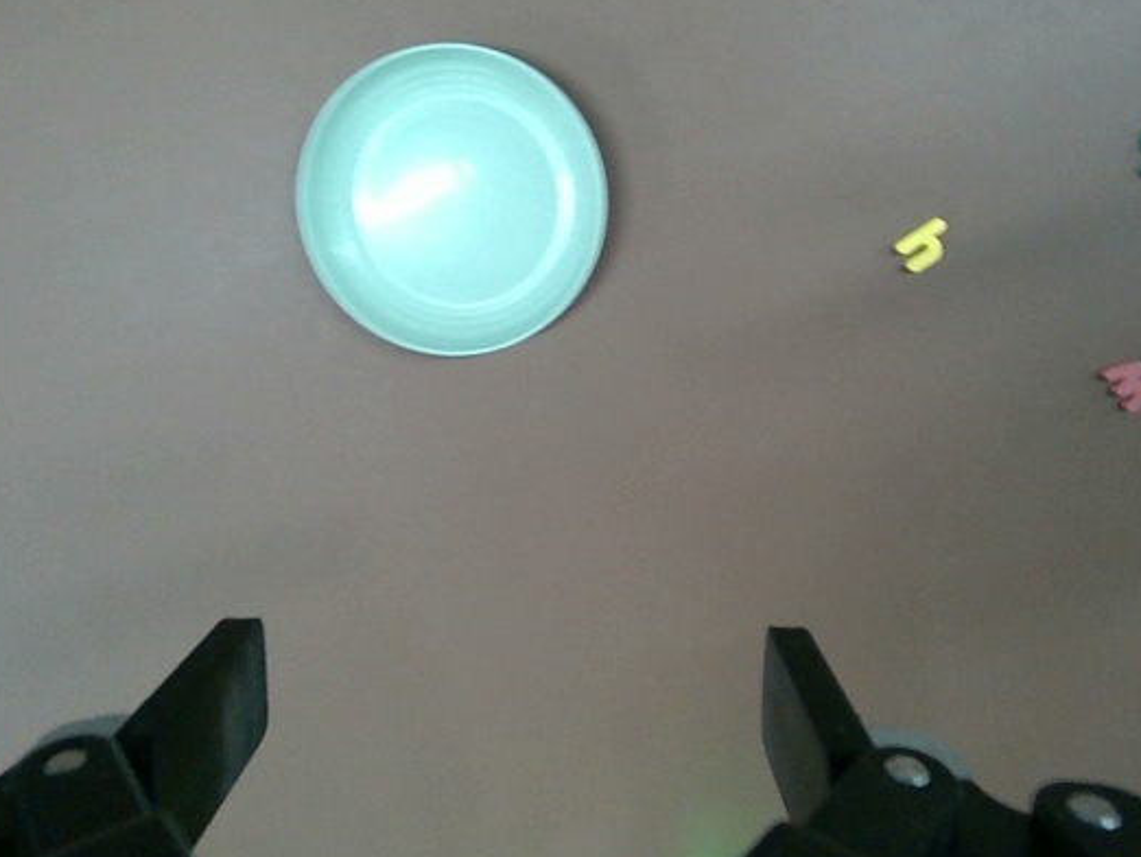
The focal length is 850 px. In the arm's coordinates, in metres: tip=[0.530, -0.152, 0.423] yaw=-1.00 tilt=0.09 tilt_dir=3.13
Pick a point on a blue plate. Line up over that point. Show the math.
Blue plate: pixel (449, 175)
Where the gripper would land: (588, 334)
Gap right in the picture ≈ -0.090 m
Gap up in the picture ≈ 0.109 m
Picture right, in the arm's axes = (cos(yaw), sin(yaw)) = (cos(-1.00), sin(-1.00)) = (0.540, -0.841)
Picture up, in the arm's axes = (-sin(yaw), cos(yaw)) = (0.841, 0.540)
Move = gap right × picture right + gap up × picture up = -0.090 × (0.540, -0.841) + 0.109 × (0.841, 0.540) = (0.043, 0.135) m
Target = tip + move = (0.530, -0.152) + (0.043, 0.135) = (0.573, -0.017) m
Length of the move = √(0.043² + 0.135²) = 0.142 m
Lined up to begin with (within 0.02 m)? 0.142 ≥ 0.02, so no
